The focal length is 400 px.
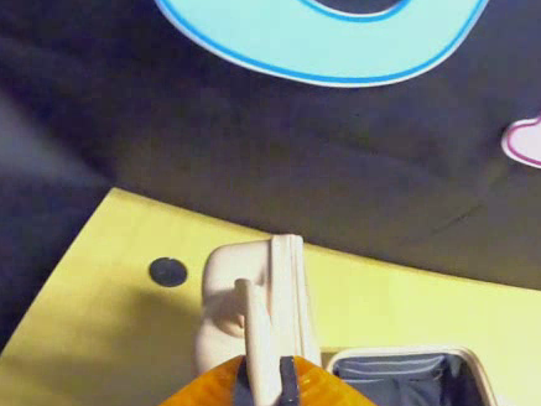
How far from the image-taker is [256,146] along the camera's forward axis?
42.8 centimetres

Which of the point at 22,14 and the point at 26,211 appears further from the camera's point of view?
the point at 26,211

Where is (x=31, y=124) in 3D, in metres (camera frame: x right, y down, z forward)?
(-0.284, -0.101, 0.400)

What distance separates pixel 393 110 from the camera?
1.235 ft

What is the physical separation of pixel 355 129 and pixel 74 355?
15.87 inches

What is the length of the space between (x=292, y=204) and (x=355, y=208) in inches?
3.21

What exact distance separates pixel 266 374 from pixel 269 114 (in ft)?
1.054

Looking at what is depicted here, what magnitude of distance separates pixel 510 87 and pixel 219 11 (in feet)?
0.991

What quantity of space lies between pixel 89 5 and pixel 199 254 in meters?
0.363

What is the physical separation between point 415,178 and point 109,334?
40.7 cm

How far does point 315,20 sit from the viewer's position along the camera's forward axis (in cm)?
30.0

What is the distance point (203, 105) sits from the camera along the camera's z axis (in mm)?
388

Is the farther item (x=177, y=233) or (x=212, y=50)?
(x=177, y=233)

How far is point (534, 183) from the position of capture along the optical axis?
0.440 meters

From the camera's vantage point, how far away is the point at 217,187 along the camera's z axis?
0.483 meters

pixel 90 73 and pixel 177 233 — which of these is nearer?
pixel 90 73

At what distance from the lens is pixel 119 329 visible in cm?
39.5

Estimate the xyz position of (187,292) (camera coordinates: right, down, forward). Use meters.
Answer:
(-0.100, 0.125, 0.463)

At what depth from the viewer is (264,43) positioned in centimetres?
31.8

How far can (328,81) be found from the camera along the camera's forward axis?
345 mm

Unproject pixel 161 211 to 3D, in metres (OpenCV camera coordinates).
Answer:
(-0.155, 0.014, 0.549)
